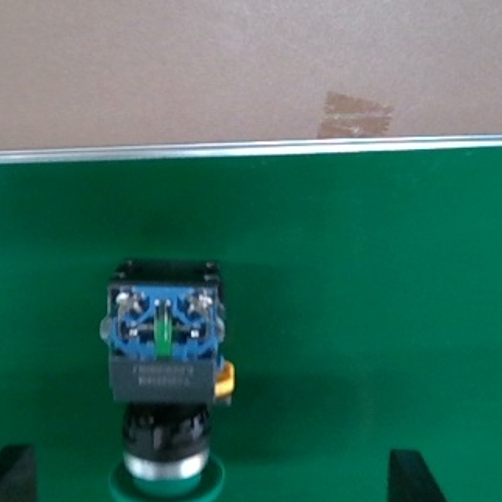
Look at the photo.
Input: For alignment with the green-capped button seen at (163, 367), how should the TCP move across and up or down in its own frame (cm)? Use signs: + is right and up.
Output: (-1.6, 2.3)
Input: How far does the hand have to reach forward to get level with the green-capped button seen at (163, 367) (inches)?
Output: 0.6
